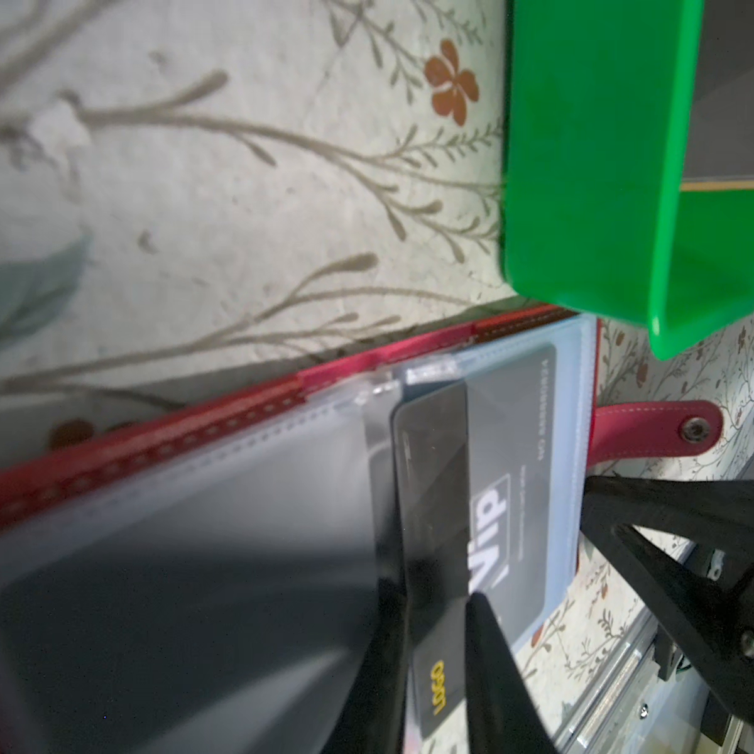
[request] fingertips to the green tray near (629, 249), full move in tool frame pls
[a] left: 4 cm, up: 7 cm, forward: 2 cm [b] right: 4 cm, down: 7 cm, forward: 2 cm [c] right: 4 cm, up: 7 cm, forward: 2 cm [d] left: 4 cm, down: 7 cm, forward: 2 cm
[reply] [c]
